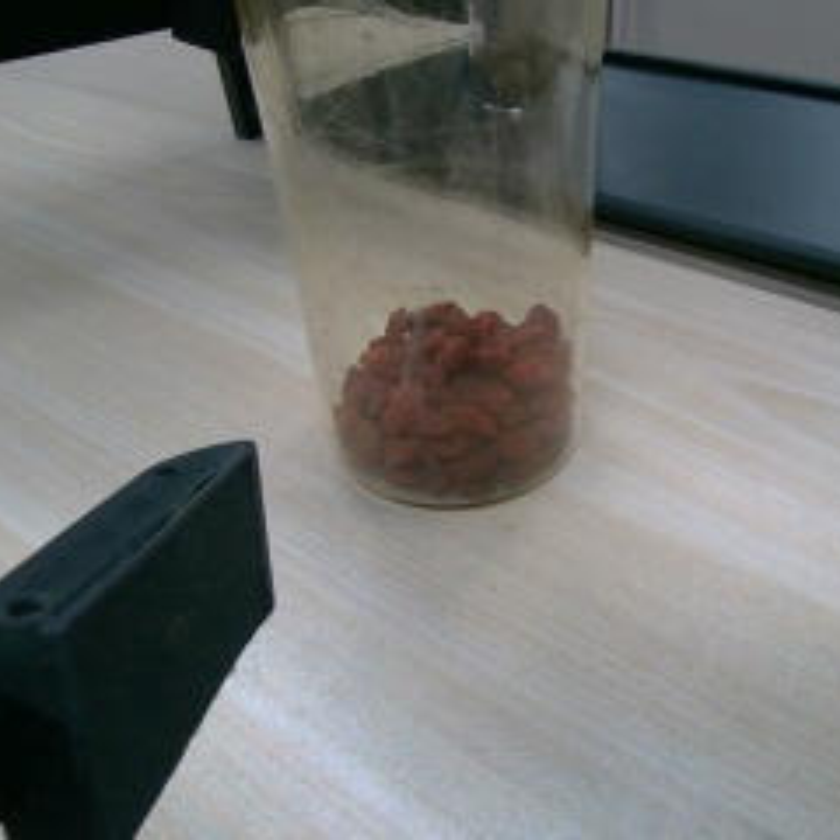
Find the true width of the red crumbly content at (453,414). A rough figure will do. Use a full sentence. In reality, the red crumbly content at (453,414) is 5 centimetres wide.
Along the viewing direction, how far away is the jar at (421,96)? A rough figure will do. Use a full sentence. The range from the camera to the jar at (421,96) is 13 centimetres.
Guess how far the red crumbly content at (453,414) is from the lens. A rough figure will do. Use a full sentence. As far as I can tell, the red crumbly content at (453,414) is 16 centimetres from the camera.
